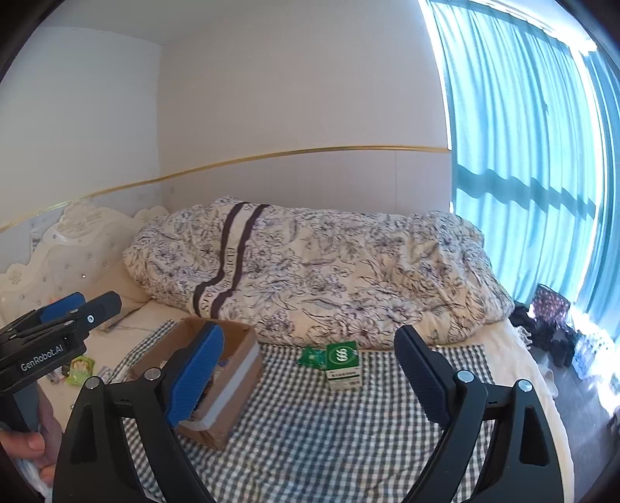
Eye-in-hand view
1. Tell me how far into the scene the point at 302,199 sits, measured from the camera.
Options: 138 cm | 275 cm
138 cm
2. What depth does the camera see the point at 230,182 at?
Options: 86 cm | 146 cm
146 cm
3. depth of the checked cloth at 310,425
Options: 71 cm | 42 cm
42 cm
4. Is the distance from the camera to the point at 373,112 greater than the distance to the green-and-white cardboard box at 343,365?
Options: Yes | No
Yes
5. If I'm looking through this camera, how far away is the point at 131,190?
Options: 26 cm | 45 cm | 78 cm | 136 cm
136 cm
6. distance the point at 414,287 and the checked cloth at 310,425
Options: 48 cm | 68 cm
48 cm
